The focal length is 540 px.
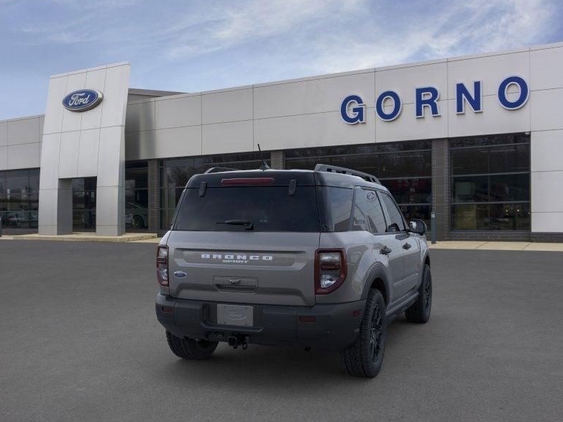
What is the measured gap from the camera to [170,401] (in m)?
4.25

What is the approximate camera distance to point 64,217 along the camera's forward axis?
28132 millimetres

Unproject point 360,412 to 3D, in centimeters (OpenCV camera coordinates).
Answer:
(59, 149, 399)

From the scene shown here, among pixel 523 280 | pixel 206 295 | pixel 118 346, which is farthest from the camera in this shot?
pixel 523 280

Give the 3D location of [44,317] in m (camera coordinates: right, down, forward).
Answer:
(-3.36, 1.50, 7.61)

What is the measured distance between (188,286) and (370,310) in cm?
161

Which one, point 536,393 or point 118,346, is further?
point 118,346

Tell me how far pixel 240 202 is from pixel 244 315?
994 mm

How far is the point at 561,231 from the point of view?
19.6 m

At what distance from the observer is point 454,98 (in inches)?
820

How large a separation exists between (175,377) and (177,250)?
116cm

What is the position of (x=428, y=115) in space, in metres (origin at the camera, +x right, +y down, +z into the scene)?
(5.81, -3.79, 21.36)

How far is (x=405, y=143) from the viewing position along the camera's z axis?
22.2 m

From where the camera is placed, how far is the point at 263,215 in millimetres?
4640

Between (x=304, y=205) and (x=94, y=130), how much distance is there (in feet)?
80.1

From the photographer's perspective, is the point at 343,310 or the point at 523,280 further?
the point at 523,280

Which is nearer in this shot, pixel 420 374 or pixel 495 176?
pixel 420 374

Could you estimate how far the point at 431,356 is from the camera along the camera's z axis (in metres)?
5.47

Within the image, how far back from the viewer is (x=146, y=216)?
28.3 meters

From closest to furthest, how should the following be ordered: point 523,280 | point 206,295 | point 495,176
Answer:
point 206,295, point 523,280, point 495,176

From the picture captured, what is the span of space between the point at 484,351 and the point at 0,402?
4.54 meters

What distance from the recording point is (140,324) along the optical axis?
7.02 metres

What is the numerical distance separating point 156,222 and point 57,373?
2322 centimetres
